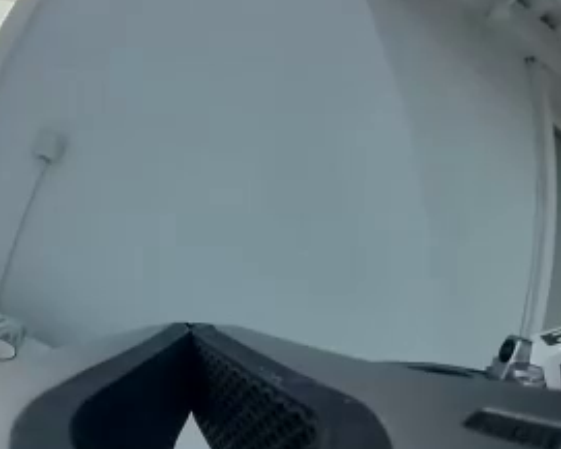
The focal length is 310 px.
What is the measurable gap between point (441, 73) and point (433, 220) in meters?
0.59

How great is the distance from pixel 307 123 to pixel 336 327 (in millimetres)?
625

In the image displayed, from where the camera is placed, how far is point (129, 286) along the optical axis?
0.78m

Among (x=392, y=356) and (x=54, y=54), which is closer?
(x=54, y=54)

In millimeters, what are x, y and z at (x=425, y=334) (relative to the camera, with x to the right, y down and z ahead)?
(494, 369, 1067)

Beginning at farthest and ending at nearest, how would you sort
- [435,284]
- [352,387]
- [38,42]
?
[435,284] → [38,42] → [352,387]

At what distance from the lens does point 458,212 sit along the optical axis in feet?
3.75

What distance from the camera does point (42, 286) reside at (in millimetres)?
697

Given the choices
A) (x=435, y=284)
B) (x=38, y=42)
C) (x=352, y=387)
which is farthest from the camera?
(x=435, y=284)

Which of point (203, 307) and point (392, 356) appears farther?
point (392, 356)

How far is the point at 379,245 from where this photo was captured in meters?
1.02

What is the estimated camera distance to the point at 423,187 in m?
1.09

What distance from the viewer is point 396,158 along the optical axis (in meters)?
1.06

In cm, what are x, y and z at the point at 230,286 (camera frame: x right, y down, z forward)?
(-13.2, 17.4, 86.5)

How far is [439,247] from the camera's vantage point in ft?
3.62

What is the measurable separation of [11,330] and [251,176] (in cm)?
72.5

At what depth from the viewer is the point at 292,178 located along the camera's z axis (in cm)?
93.9

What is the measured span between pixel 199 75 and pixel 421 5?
106.1cm

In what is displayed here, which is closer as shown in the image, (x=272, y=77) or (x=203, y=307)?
(x=203, y=307)

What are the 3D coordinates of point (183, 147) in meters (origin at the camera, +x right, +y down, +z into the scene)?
(-0.271, -0.218, 0.839)

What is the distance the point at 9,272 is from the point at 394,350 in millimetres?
1196

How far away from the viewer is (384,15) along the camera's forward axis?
110.6cm

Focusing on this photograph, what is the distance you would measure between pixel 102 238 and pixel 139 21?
0.72 meters
